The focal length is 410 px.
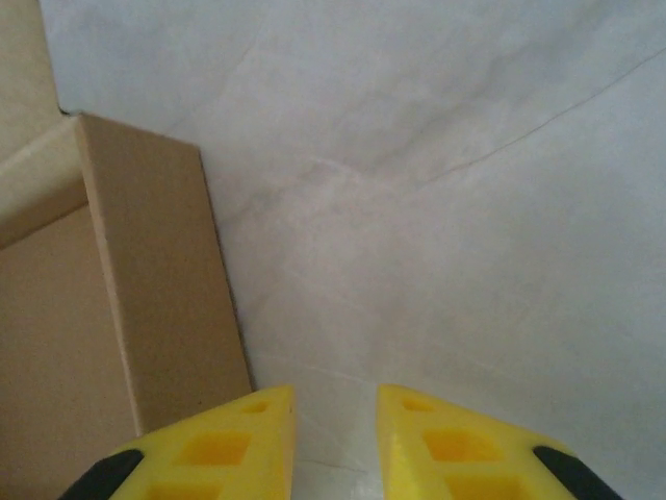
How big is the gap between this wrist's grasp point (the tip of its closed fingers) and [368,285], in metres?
0.034

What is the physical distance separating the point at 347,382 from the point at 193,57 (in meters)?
0.116

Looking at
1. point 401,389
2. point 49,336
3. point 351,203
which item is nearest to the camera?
point 401,389

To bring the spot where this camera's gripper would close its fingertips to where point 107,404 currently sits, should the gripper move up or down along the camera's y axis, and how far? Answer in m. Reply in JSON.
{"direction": "down", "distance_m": 0.027}

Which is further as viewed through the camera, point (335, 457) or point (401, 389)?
point (335, 457)

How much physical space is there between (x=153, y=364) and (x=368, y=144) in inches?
3.12

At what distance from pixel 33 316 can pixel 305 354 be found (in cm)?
14.3

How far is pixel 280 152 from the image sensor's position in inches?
4.83

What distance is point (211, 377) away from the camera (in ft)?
0.384

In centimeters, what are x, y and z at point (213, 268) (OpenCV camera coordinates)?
(-3.6, 0.5, 12.9)

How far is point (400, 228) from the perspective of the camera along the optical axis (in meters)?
0.107

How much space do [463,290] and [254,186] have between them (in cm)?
6.9

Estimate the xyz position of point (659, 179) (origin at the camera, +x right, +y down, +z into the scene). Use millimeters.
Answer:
(67, -15, 82)

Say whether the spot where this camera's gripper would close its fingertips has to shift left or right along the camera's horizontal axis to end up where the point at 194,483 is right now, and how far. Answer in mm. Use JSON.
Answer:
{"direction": "left", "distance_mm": 21}

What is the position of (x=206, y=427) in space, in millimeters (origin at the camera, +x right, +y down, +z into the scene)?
(-21, 31, 72)

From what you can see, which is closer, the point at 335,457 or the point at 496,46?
the point at 496,46

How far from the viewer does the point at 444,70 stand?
0.326 ft

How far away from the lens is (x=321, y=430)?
4.83 inches

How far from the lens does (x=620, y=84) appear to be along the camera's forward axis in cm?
8.4

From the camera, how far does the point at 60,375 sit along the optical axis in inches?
7.07

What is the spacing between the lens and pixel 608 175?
8.6cm

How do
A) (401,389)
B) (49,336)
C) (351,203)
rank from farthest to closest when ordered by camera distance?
(49,336)
(351,203)
(401,389)

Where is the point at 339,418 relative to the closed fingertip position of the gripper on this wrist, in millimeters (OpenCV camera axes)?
(2, 14, 27)

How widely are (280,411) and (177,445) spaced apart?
0.062ft

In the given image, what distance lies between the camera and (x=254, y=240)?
5.09 inches

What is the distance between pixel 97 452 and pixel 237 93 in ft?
0.516

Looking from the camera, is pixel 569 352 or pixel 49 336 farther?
pixel 49 336
